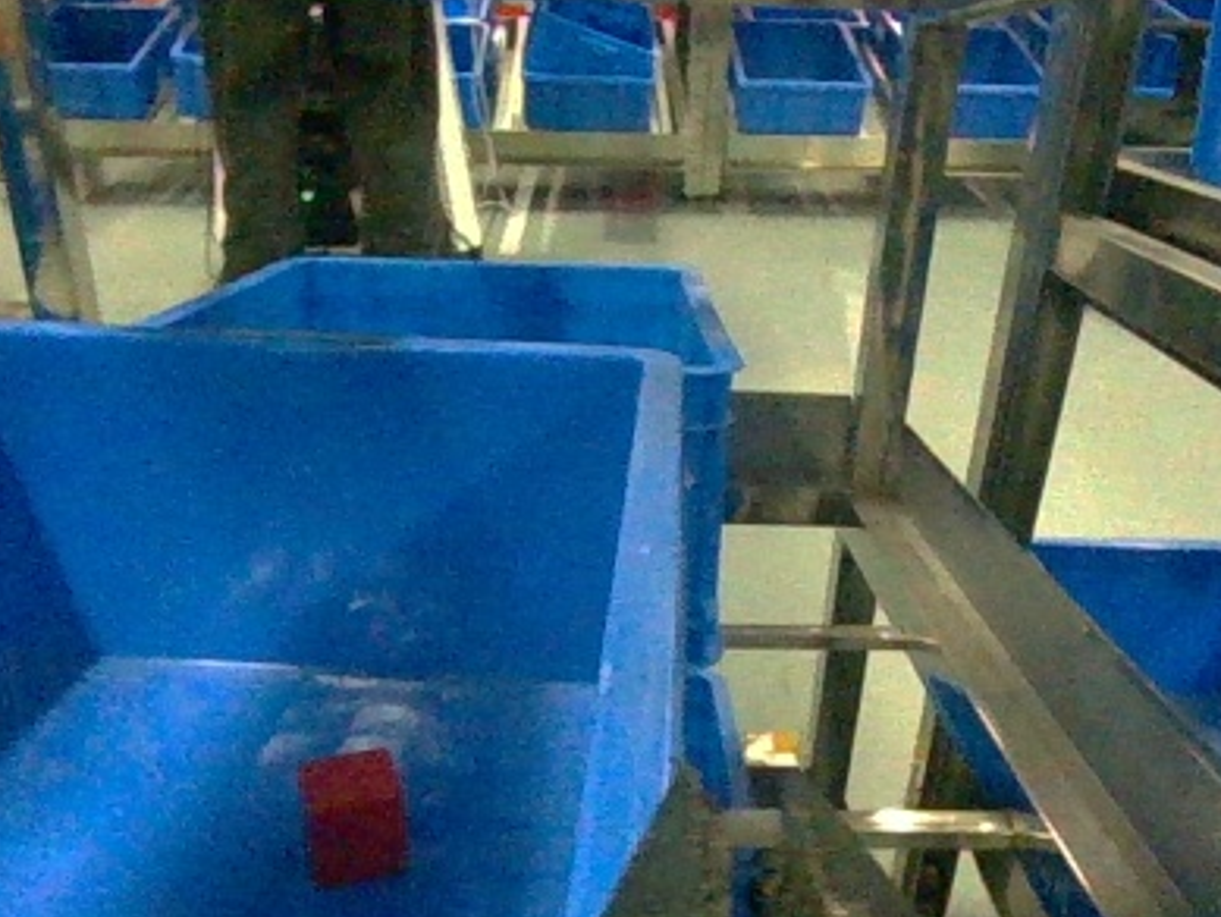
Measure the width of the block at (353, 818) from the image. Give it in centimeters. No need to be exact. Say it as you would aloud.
Four centimetres.
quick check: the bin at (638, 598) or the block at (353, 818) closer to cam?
The bin.
